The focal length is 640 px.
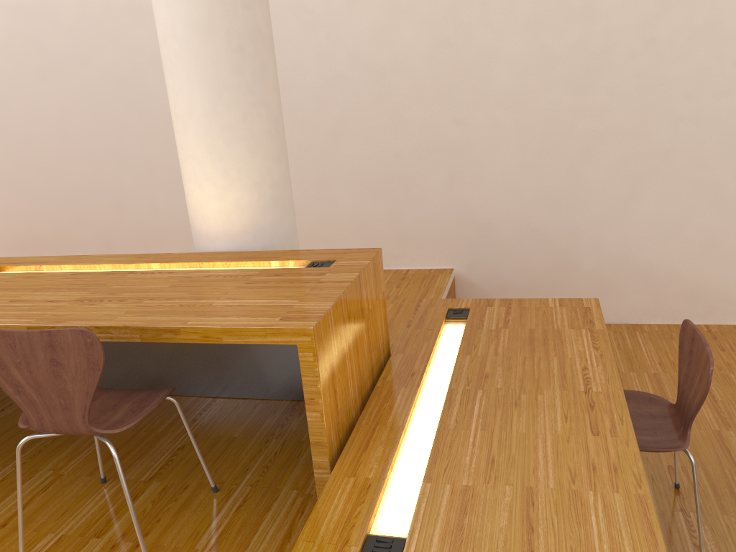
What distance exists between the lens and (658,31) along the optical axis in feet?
11.2

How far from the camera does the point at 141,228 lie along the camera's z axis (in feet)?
15.0

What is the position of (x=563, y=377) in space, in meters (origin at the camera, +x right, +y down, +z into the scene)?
(0.62, 0.32, 2.01)

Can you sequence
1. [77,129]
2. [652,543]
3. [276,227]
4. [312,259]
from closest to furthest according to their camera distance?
[652,543] < [312,259] < [276,227] < [77,129]

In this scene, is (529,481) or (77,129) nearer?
(529,481)

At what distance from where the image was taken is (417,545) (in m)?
1.35

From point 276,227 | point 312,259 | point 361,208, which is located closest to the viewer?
point 312,259

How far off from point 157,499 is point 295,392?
2.26ft

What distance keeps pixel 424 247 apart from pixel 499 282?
523 millimetres

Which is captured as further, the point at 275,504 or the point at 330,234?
the point at 330,234

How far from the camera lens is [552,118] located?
3.67 metres

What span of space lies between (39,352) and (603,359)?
167 centimetres

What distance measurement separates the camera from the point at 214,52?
2.25 meters

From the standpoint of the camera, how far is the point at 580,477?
1519mm

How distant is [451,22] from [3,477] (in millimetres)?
3112

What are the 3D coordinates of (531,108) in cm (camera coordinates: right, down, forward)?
(94, -97, 368)

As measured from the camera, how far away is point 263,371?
2.52 m

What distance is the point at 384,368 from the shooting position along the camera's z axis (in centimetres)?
220

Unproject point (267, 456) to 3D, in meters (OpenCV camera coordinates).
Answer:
(-0.34, 0.61, 2.15)

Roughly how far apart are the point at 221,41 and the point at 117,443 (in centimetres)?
150

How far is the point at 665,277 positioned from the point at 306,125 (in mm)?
2372

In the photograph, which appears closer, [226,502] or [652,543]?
[652,543]

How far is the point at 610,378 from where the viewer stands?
6.50ft
